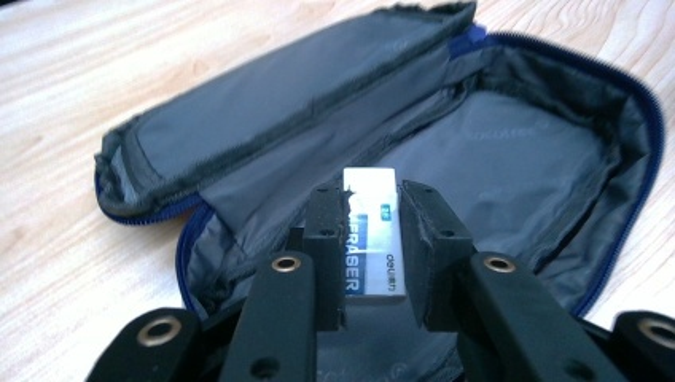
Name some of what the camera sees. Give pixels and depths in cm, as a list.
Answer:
- open grey fabric pencil case (511, 152): 18.5 cm
- white rectangular eraser (370, 234): 10.5 cm

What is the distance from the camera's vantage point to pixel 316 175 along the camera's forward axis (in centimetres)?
17.8

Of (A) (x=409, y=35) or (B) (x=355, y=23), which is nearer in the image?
(A) (x=409, y=35)

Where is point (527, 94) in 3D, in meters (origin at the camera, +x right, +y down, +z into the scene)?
(0.113, -0.058, 0.205)

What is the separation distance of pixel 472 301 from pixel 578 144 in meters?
0.157

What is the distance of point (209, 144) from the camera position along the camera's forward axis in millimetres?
155

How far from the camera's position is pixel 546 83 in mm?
195

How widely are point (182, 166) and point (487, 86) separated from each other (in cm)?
18.2

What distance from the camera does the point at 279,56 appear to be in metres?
0.215

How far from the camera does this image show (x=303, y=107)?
6.07 inches

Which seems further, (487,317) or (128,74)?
(128,74)

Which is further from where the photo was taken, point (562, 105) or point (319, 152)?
point (562, 105)

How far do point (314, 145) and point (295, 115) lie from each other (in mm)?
20

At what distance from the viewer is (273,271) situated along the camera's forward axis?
6.9cm

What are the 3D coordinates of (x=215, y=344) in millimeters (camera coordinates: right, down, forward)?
(-23, 29, 65)

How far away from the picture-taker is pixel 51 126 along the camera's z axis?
217 mm

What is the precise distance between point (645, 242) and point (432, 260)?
6.25 inches

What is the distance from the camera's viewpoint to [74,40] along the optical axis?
26.7cm
